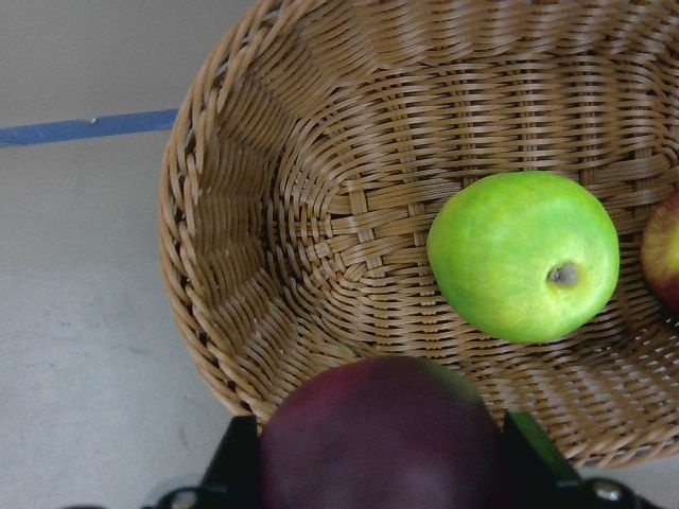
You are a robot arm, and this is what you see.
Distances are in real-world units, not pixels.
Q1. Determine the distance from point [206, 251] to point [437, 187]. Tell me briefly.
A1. The distance is about 12.7 cm.

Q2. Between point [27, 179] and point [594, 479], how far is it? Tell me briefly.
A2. About 27.9 cm.

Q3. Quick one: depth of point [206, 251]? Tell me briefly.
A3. About 21.7 cm from the camera.

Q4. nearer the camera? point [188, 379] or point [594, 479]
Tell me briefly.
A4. Pretty sure it's point [594, 479].

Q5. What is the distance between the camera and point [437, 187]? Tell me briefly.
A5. Its depth is about 26.7 cm.

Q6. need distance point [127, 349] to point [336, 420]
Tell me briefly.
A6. 18.8 cm

